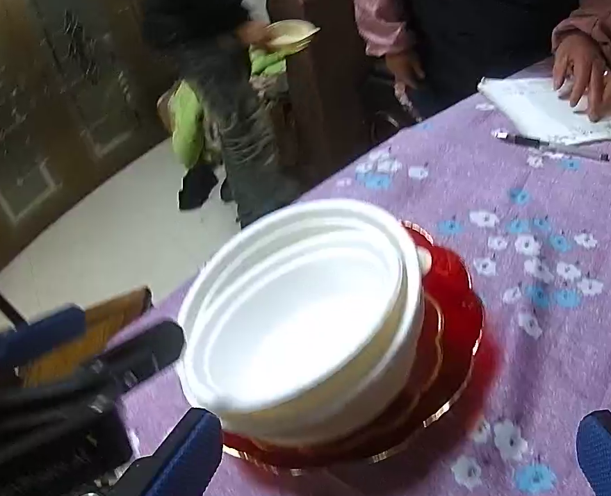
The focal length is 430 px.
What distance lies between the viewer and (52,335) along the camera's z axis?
7.52 inches

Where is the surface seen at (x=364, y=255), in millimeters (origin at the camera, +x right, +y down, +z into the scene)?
(34, 4, 249)

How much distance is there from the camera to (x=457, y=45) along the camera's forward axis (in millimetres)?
780

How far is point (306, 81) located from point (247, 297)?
1.287 m

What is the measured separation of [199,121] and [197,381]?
2.119m

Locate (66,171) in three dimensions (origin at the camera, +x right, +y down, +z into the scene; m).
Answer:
(-1.700, -0.552, 2.641)

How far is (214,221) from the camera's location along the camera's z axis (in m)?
1.949

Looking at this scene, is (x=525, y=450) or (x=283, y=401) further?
(x=525, y=450)

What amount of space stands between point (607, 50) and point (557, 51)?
0.076 m

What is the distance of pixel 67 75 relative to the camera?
2412 mm

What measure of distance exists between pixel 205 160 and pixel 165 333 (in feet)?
7.351

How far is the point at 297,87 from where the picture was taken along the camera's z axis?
1.469 m

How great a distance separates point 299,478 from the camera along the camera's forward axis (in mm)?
243

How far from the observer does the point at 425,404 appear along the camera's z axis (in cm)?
21.9

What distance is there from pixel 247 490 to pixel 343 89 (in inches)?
55.00

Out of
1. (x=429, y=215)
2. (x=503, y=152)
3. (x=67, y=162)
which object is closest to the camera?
(x=429, y=215)

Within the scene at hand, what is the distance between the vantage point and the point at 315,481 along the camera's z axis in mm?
238

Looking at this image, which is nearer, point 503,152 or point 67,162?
point 503,152

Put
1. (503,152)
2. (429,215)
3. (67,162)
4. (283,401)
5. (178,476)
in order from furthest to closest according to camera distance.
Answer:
(67,162) > (503,152) > (429,215) > (283,401) > (178,476)

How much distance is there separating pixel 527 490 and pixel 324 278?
179mm

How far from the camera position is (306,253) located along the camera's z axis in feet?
0.891

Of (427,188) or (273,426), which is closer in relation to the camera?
(273,426)

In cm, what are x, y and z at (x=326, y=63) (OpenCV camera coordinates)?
(4.6, -61.9, 134.9)
